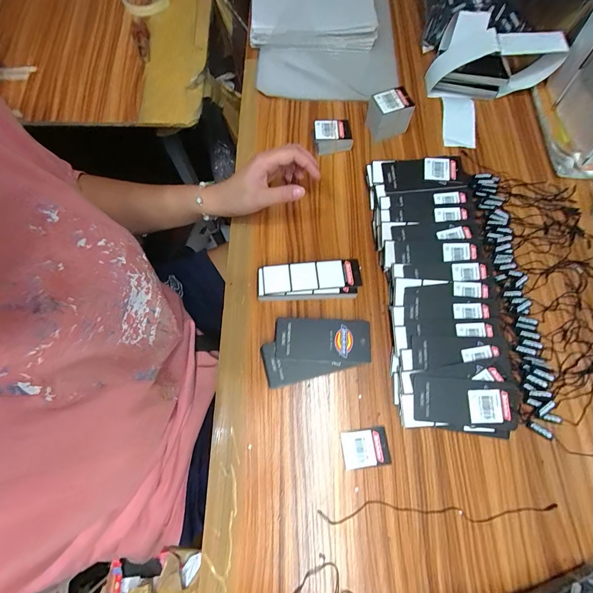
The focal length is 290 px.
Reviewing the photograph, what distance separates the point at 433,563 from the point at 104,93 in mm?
767

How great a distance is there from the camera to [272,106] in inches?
18.31

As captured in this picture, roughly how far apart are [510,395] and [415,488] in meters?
0.145

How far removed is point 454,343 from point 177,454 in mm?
355

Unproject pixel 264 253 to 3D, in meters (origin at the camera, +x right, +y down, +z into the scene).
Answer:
(-0.043, -0.057, 0.394)

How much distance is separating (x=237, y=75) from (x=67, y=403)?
791 mm

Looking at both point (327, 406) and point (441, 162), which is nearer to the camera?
point (327, 406)

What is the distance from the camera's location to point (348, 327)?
34.2 centimetres

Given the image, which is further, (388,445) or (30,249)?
(388,445)

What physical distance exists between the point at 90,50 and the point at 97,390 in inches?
25.02

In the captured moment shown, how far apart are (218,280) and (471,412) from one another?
0.377 m

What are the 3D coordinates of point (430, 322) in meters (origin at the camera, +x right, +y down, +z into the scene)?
(0.159, 0.031, 0.347)

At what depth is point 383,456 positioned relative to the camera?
317 millimetres

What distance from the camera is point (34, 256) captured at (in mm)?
196

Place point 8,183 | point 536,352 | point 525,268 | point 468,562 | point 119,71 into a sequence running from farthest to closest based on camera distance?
1. point 119,71
2. point 525,268
3. point 536,352
4. point 468,562
5. point 8,183

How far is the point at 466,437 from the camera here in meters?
0.323

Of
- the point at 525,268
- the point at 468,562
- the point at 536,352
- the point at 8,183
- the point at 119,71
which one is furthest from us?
the point at 119,71

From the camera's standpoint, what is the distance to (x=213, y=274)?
46.5 cm

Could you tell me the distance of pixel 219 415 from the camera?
1.084 feet

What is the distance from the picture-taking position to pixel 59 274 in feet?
0.665

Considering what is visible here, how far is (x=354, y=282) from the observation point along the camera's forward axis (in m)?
0.361

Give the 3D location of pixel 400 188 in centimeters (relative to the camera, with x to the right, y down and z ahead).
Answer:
(14.2, -14.7, 40.3)

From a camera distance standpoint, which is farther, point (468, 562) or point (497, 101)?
point (497, 101)
